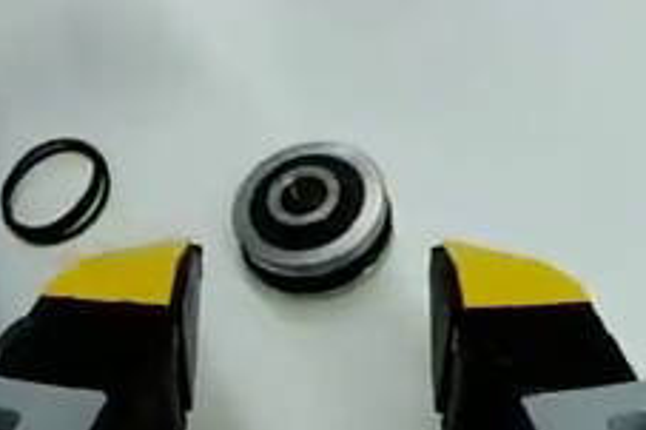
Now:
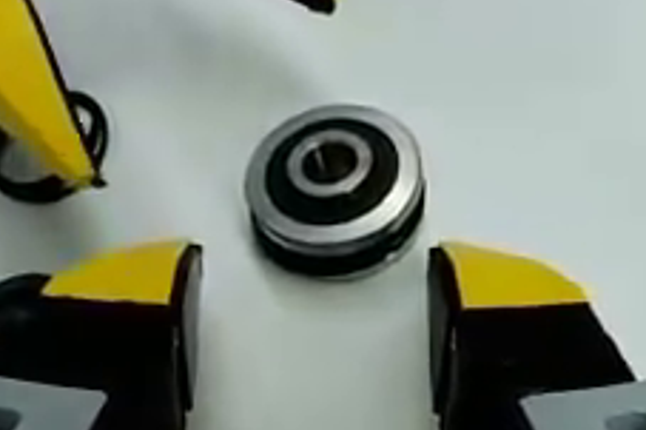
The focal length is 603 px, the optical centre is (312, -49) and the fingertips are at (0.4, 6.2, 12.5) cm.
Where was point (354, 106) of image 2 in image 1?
[324, 143]
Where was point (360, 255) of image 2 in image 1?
[335, 275]
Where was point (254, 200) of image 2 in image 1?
[241, 233]
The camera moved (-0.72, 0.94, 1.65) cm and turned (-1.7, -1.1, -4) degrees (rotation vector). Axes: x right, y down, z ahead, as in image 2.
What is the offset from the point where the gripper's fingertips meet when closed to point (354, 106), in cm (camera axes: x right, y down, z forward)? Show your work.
Match in image 1: (324, 143)
Lens distortion: small
With the camera's turn undone = (324, 143) rotated by (1.7, 1.1, 4) degrees = (323, 124)
Disparity in x = 323 − 354 = -31 px
Pixels from centre = 323 − 312 = 11 px
Depth = (focal length × move right − pixels from centre × move ahead) ÷ disparity = (603 × (-0.72) − 11 × 1.65) ÷ (-31) = (-434.16 − 18.15) ÷ (-31) = -452.31 ÷ (-31) = 14.6 cm
Right of the camera = (x − centre x) × depth ÷ focal length = (354 − 312) × 14.6 ÷ 603 = 1.0 cm
Down from the camera = (y − centre y) × depth ÷ focal length = (106 − (-49)) × 14.6 ÷ 603 = 3.8 cm
From the fingertips = (right, down, depth) − fingertips = (1.0, 3.8, 14.6) − (0.4, 6.2, 12.5) = (0.6, -2.4, 2.1) cm
Between the fingers? no
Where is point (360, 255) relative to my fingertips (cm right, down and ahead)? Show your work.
Match in image 1: (335, 275)
Lens distortion: too large to triangulate
Estimated depth ≈ 12.2 cm
Right of the camera ≈ 1.1 cm
Down from the camera ≈ 6.8 cm
From the fingertips = (right, down, depth) − fingertips = (1.1, 6.8, 12.2) − (0.4, 6.2, 12.5) = (0.7, 0.6, -0.3) cm
Between the fingers? yes
